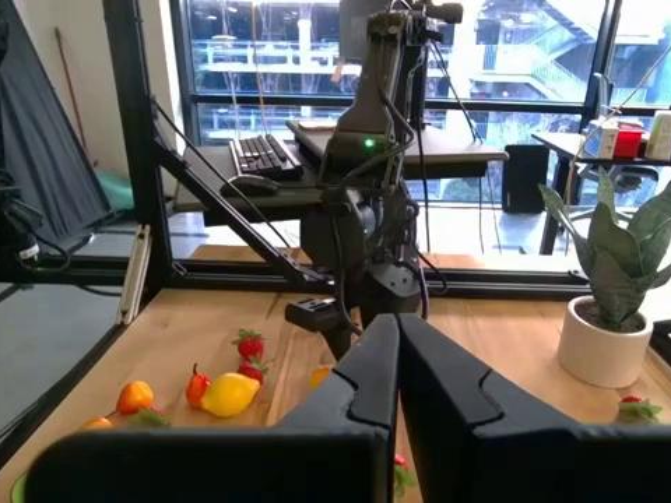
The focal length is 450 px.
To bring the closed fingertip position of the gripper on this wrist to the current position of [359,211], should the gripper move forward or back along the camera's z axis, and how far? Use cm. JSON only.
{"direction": "forward", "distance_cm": 33.2}

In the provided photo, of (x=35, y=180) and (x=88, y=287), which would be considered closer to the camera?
(x=88, y=287)

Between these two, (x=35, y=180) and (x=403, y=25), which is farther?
(x=35, y=180)

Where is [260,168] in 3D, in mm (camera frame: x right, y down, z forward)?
(-176, -198, 1084)

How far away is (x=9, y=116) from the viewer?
244.7cm

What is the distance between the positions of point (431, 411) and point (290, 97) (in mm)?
3598

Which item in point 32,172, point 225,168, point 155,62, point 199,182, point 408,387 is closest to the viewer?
point 408,387

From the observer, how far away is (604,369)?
0.50 m

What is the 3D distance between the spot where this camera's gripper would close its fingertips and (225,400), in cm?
40.0

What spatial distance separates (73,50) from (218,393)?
3.53 meters

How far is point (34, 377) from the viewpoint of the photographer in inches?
70.81

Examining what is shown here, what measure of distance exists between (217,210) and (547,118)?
3.44 meters

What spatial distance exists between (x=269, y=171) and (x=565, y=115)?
3.17 meters

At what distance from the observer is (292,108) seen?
346.9 cm

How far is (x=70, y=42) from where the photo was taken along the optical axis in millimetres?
3149

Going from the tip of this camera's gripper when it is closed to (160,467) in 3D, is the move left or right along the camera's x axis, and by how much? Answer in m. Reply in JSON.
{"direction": "left", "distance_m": 0.030}

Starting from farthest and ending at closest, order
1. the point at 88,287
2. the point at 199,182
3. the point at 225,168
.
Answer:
the point at 225,168 → the point at 88,287 → the point at 199,182

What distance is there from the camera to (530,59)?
3318 mm

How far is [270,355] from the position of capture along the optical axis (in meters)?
0.57

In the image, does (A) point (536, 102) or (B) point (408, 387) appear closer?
(B) point (408, 387)

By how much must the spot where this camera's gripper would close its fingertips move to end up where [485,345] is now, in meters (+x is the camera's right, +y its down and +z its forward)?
(0.185, 0.108, 0.484)

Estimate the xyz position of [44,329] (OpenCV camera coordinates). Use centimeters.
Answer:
(-133.4, 35.6, 212.7)

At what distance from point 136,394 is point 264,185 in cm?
60.4

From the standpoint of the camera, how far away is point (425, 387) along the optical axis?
0.07 m

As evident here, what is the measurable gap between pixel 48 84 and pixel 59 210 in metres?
0.78

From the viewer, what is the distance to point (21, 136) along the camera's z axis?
8.277 ft

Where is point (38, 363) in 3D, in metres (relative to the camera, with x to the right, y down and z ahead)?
(-1.203, 0.457, 1.883)
